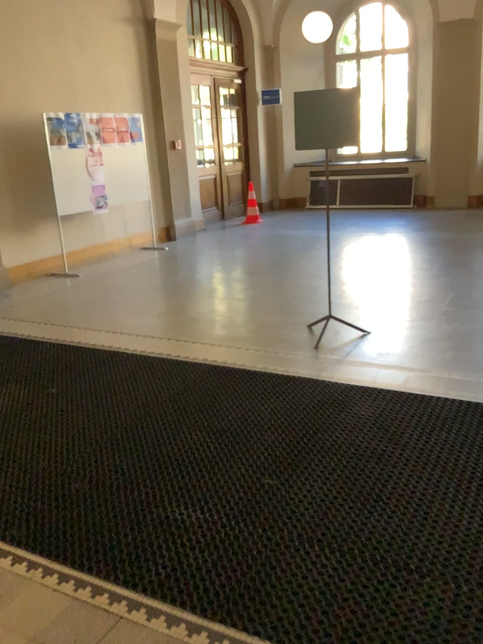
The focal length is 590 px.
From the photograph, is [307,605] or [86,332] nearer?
[307,605]

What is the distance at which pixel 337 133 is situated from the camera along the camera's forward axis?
4.15m

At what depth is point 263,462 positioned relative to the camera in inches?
113

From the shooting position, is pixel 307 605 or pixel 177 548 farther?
pixel 177 548

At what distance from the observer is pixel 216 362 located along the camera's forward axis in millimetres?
4205

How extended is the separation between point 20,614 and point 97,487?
744mm

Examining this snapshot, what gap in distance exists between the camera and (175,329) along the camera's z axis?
4929 millimetres

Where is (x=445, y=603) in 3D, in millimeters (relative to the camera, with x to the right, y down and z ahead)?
(671, 925, 1972)

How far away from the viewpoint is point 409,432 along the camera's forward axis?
3.07m

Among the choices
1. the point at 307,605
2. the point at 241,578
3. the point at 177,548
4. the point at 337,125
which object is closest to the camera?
the point at 307,605

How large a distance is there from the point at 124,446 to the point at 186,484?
1.71 feet

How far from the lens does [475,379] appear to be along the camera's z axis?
3.66m

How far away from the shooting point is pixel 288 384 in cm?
376

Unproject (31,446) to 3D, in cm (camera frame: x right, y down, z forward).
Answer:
(-112, 66, 318)

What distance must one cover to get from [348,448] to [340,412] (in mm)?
406

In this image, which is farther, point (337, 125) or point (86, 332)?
point (86, 332)

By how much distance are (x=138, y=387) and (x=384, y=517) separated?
76.0 inches

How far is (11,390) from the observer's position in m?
3.93

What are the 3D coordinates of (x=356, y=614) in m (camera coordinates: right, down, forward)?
(0.38, 0.95, 1.96)

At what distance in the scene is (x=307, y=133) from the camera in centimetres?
425

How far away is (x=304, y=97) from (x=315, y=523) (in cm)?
299

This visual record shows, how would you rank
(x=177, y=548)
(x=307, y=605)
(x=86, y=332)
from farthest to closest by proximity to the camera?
(x=86, y=332) > (x=177, y=548) > (x=307, y=605)

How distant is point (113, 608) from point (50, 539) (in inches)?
19.5
